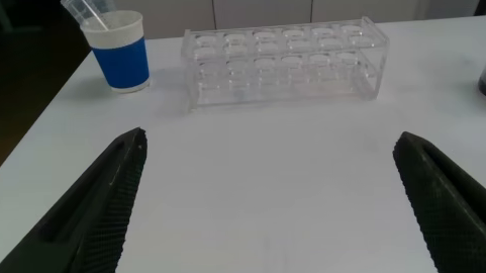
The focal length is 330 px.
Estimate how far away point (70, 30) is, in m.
2.816
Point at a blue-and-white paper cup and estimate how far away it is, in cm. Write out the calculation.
Position in the image: (116, 43)
Endpoints: (110, 12), (120, 91)
Apparent size = sqrt((120 - 110)**2 + (91 - 12)**2) = 80 px
True size ~ 10.5 cm
Depth = focal length * true size / apparent size = 330 * 10.5 / 80 = 43.3 cm
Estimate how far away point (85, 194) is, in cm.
8.4
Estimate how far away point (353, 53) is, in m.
0.381
